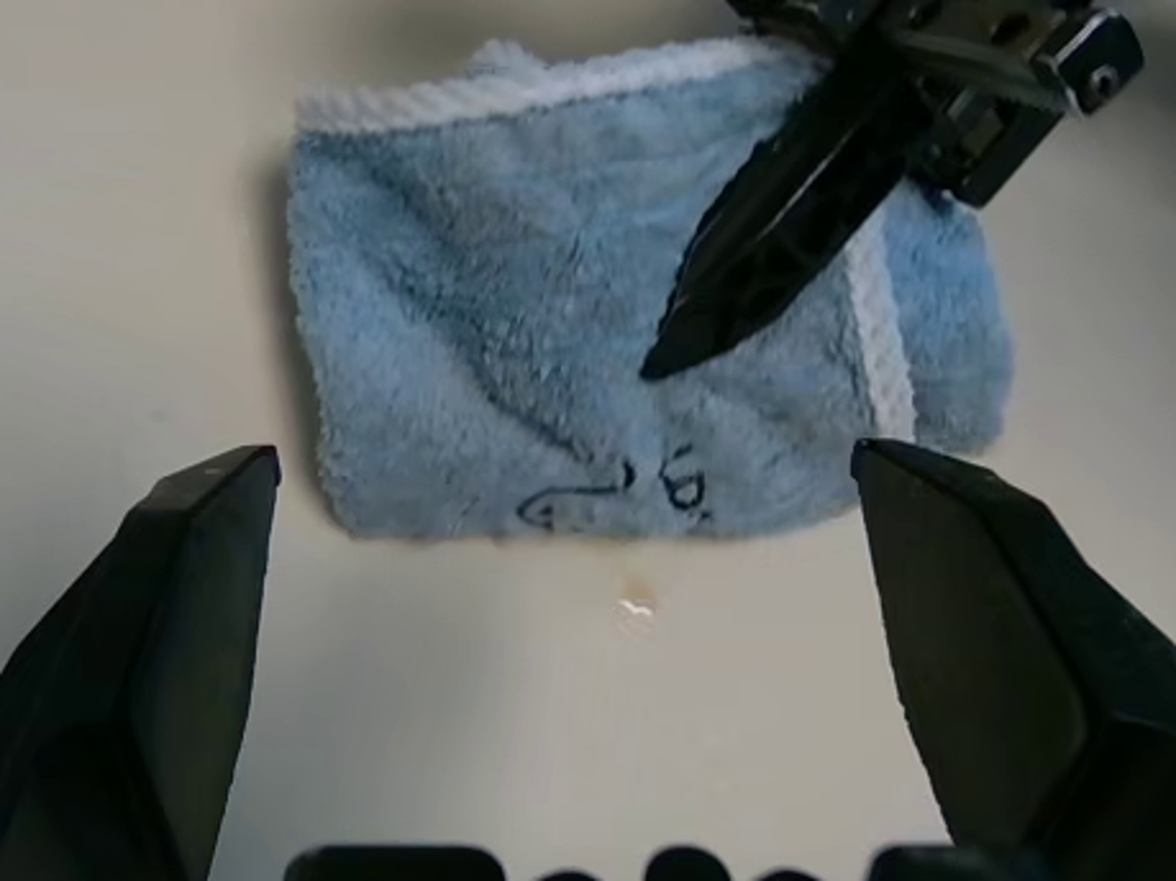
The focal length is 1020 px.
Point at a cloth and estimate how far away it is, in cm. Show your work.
Location: (495, 218)
Endpoints: (645, 51), (655, 533)
Apparent size = sqrt((655 - 645)^2 + (533 - 51)^2) = 482 px
Real size ≈ 10.7 cm
Depth = focal length * real size / apparent size = 1020 * 10.7 / 482 = 22.6 cm
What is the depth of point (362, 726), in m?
0.222
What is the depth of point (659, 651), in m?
0.243
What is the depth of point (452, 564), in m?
0.240
